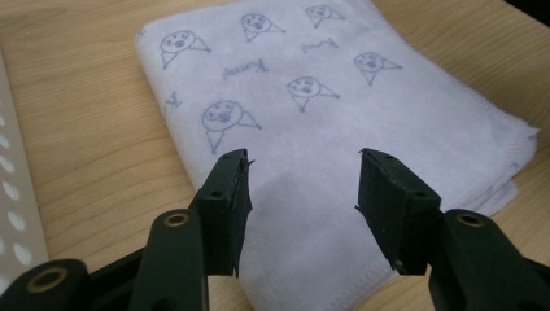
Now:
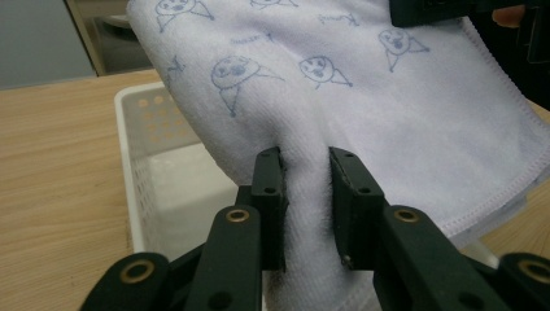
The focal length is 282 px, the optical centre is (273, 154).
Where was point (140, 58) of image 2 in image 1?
out of view
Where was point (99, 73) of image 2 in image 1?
out of view
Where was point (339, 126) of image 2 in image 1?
moved
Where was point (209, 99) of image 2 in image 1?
moved
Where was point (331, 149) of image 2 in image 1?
moved
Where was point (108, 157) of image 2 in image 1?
out of view
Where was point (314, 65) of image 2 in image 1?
moved
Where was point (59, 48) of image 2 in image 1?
out of view
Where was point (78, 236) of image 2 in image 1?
out of view
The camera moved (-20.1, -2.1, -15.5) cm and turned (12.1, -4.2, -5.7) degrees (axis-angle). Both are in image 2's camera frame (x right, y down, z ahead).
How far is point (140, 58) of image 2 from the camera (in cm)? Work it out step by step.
Same point in image 1: out of view, so can't triangulate
Depth ≈ 148.8 cm
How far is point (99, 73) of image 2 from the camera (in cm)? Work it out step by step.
Same point in image 1: out of view, so can't triangulate
Depth ≈ 126.3 cm
